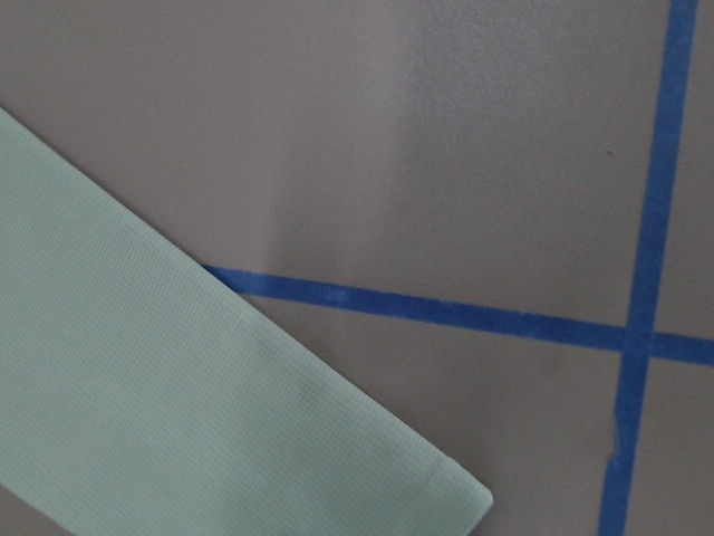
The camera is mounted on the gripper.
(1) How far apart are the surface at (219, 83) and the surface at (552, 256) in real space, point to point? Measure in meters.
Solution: Approximately 0.162 m
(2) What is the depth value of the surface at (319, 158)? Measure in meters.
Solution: Approximately 0.222 m
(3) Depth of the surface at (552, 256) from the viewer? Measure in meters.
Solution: Approximately 0.206 m
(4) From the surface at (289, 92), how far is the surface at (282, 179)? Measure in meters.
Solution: Approximately 0.038 m
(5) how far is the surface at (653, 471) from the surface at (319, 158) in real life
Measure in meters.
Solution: Approximately 0.183 m
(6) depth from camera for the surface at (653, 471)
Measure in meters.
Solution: Approximately 0.199 m
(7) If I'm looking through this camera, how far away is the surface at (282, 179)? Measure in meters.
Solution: Approximately 0.225 m
